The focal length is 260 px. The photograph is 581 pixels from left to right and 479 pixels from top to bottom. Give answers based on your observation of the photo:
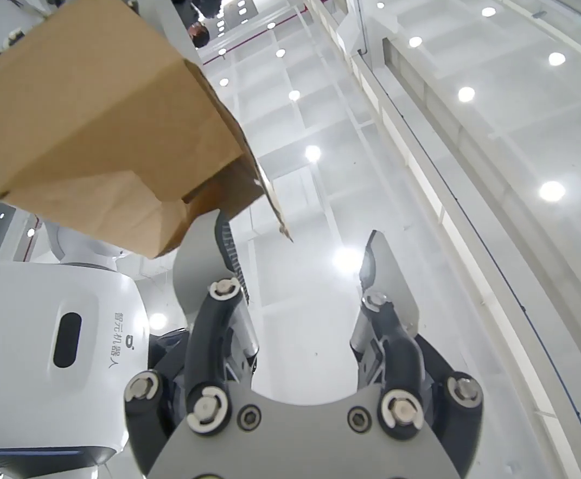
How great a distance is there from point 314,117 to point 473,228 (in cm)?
433.8

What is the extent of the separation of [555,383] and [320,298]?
3.568m

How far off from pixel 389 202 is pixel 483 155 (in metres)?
1.781

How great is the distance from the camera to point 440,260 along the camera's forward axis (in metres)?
4.391

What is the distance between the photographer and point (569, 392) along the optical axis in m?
2.699

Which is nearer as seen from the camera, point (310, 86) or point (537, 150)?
point (537, 150)

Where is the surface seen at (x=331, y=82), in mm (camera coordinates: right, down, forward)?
(990, -3778, 6096)

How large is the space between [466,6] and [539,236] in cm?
416.1

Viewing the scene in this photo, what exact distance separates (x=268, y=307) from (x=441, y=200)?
149.59 inches

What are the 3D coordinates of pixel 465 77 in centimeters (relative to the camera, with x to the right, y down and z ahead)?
(296.3, -276.2, 409.6)

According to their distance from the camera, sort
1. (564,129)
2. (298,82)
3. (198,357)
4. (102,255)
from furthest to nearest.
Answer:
(298,82) → (564,129) → (102,255) → (198,357)

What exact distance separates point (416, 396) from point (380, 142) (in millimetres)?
6186

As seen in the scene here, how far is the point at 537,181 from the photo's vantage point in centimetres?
338.3

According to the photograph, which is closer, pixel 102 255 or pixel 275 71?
pixel 102 255

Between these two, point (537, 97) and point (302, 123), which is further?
point (302, 123)

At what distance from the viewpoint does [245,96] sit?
6773 millimetres

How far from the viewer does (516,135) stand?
140.64 inches

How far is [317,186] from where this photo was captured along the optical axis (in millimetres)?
5887

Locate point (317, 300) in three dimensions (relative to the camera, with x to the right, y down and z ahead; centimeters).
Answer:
(53.9, 121.1, 512.5)

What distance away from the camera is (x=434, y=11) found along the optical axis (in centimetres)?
448.7

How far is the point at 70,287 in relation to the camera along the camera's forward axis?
364 millimetres

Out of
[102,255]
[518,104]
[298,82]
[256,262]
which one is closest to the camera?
[102,255]

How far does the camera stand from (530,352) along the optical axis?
116.90 inches
